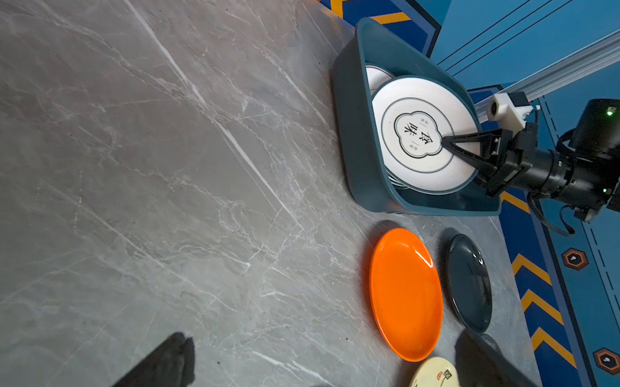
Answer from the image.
Which one is closer up, the spot at pixel [398, 302] or the spot at pixel [152, 384]?
=> spot at pixel [152, 384]
Distance of the spot at pixel [39, 254] from the lens? Give it in cm. Just the number.
=> 17.3
Tell me the distance from the viewpoint to the spot at pixel [322, 172]. Give it in cm. Just the number.
=> 33.2
Of the two, the spot at pixel [294, 18] and the spot at pixel [159, 26], which one is farther back?
=> spot at pixel [294, 18]
I want to know how far the spot at pixel [558, 373] is from the camera. Give it in cm. Just the number.
=> 60.1
How far is the spot at pixel [398, 302] to the spot at pixel [294, 18]? Give it in cm. Just the number.
=> 38.6
